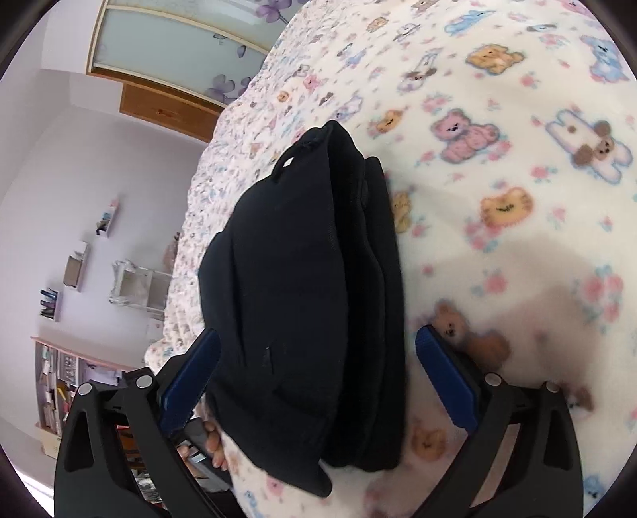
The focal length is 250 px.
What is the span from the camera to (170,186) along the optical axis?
242.2 centimetres

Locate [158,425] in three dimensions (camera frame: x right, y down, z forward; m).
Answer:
(-0.046, 0.047, 0.047)

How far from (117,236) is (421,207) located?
2.733 metres

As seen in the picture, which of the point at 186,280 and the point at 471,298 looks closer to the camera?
the point at 471,298

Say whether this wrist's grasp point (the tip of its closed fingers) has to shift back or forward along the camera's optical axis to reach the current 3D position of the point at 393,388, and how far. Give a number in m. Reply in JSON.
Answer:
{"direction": "back", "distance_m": 0.027}

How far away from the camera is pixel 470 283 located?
0.290 ft

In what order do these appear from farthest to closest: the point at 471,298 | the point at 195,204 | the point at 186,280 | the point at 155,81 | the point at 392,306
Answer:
the point at 155,81
the point at 195,204
the point at 186,280
the point at 392,306
the point at 471,298

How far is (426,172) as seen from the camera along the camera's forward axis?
11.2cm

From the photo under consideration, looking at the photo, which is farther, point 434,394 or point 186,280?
point 186,280

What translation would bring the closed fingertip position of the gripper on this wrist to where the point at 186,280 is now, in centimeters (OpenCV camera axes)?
(-41.4, 2.6, 55.9)

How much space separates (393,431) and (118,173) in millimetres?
3192

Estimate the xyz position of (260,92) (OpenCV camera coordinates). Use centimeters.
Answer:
(-20.4, -58.8, 70.0)

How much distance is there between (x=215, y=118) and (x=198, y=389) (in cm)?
298.5

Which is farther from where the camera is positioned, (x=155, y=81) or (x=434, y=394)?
(x=155, y=81)

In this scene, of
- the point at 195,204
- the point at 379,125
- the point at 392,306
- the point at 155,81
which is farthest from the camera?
the point at 155,81

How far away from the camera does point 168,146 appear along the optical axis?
99.49 inches

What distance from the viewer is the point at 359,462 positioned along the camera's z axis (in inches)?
3.93

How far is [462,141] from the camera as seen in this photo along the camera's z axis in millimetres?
96

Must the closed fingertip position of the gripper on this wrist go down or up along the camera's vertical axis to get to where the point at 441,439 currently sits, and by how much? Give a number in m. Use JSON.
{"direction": "down", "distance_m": 0.043}

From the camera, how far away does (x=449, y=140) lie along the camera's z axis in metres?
0.102

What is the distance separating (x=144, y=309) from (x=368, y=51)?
239.4 cm

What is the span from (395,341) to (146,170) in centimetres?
317.6

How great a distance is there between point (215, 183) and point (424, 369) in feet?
2.454

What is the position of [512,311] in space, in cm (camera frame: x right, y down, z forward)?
(7.2, 1.9, 7.0)

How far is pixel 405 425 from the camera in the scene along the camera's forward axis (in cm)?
9.5

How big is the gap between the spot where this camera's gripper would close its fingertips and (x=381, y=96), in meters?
0.168

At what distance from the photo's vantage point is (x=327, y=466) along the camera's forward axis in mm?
113
